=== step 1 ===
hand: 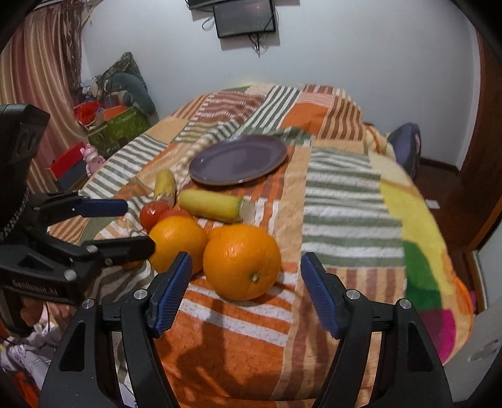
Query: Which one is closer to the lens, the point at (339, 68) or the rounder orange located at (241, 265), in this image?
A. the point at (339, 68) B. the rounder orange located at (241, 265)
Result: B.
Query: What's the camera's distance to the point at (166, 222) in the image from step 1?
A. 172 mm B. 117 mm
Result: A.
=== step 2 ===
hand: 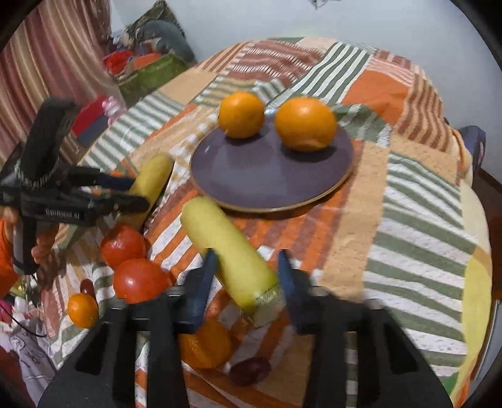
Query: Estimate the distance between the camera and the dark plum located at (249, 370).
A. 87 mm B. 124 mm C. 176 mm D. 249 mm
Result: A.
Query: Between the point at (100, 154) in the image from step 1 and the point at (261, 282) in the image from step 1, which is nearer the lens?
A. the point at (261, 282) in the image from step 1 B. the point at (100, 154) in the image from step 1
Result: A.
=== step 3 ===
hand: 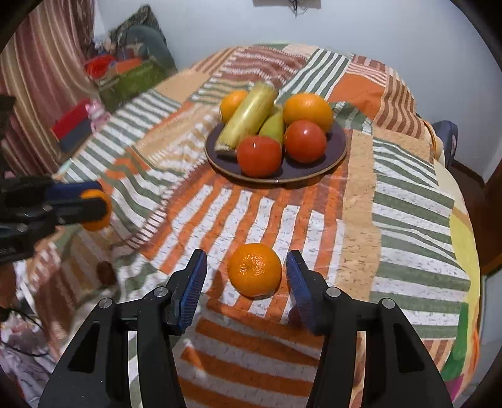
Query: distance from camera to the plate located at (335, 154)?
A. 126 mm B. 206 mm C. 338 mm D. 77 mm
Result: B.
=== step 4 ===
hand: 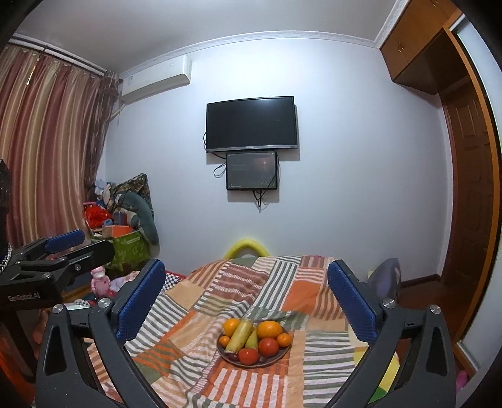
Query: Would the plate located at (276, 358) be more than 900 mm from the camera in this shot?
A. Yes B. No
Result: B.
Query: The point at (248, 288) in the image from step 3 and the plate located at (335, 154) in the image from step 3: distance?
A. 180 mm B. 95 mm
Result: A.
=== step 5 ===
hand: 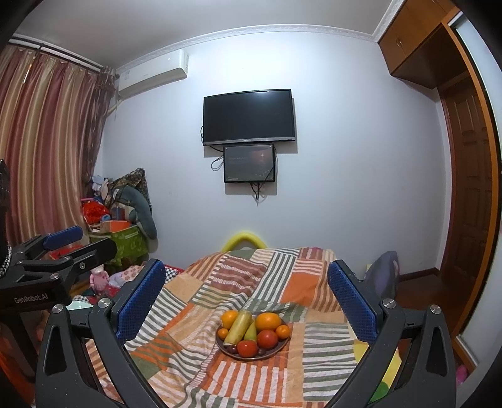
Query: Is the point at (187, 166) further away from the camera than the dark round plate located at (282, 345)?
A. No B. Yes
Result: B.
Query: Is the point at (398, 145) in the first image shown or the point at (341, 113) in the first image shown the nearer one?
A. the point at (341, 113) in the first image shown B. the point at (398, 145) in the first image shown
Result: A.
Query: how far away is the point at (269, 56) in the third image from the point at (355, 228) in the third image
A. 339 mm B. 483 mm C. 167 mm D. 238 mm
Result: B.
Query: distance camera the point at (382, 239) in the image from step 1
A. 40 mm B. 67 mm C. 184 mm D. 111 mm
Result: C.
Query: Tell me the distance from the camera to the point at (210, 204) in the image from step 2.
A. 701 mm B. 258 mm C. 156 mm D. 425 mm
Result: C.
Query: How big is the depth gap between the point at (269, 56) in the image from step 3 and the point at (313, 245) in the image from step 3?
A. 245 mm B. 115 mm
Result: A.
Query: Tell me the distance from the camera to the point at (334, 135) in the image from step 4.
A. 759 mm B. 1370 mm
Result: B.
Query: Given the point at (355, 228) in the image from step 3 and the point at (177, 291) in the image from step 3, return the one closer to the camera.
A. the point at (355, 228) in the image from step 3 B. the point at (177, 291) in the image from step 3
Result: B.
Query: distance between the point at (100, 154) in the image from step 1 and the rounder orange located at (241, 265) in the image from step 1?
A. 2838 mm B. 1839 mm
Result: B.
